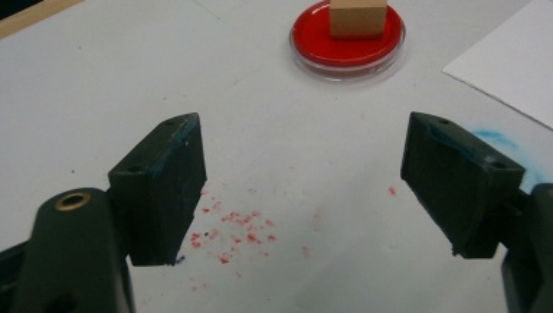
Which of the point at (x=252, y=221) and the point at (x=339, y=43) is the camera farther from?
It's the point at (x=339, y=43).

Figure out the depth difference between the point at (x=300, y=82) and the closer point at (x=262, y=240)
In metres, please.
By about 0.057 m.

Range to the point at (x=147, y=250)? In metres, please.
It's 0.080 m away.

